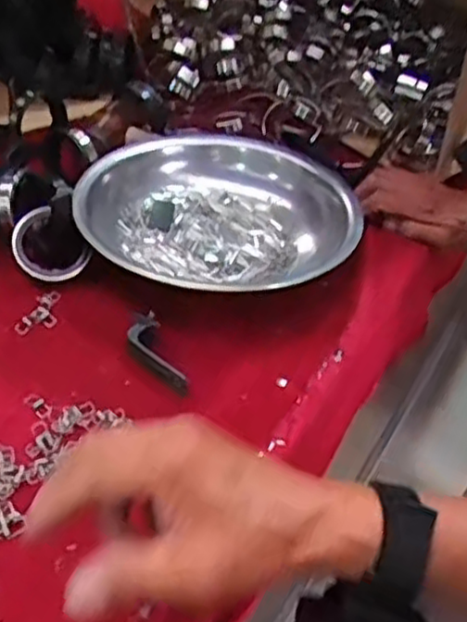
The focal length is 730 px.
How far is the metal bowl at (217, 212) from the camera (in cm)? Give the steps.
Opposite edges: (71, 199), (364, 227)
True size ≈ 28.0 cm
Apparent size = √((364 - 71)² + (227 - 199)²) = 294 px
Depth = focal length · true size / apparent size = 730 · 28.0 / 294 = 69.5 cm
